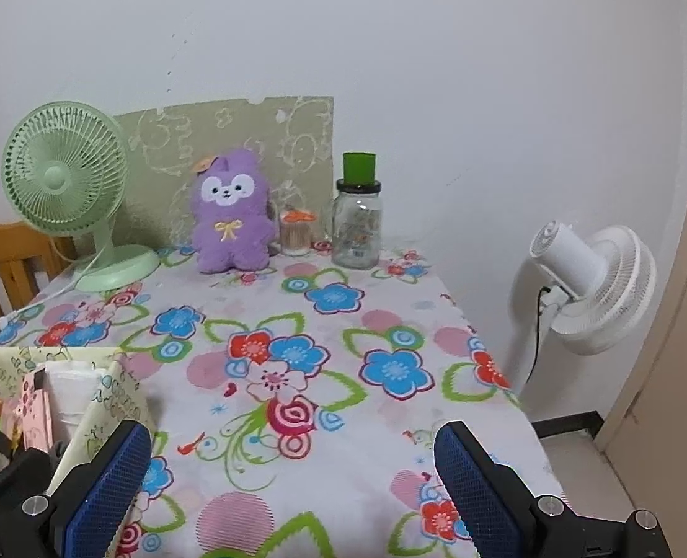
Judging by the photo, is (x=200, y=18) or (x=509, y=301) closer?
(x=200, y=18)

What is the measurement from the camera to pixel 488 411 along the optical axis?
351 mm

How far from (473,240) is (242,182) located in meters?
0.493

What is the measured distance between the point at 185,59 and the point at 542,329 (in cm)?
88.0

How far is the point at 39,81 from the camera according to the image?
1.703 feet

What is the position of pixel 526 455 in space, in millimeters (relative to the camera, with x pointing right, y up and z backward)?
(175, -155, -297)

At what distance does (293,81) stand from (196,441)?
1.995 feet

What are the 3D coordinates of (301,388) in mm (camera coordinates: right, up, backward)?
(-41, -110, -373)

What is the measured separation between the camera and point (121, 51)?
54.1cm

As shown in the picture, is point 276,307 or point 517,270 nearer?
point 276,307

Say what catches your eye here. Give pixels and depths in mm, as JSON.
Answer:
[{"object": "white fan", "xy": [589, 289], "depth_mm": 655}]

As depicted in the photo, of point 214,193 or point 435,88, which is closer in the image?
point 214,193

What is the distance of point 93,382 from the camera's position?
0.233 meters

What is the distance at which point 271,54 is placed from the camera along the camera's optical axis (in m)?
0.601

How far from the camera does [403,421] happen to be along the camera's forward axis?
33.7cm

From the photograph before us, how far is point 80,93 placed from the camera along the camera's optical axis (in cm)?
55.8

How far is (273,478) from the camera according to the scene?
10.66 inches

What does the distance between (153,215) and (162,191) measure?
5.5 centimetres
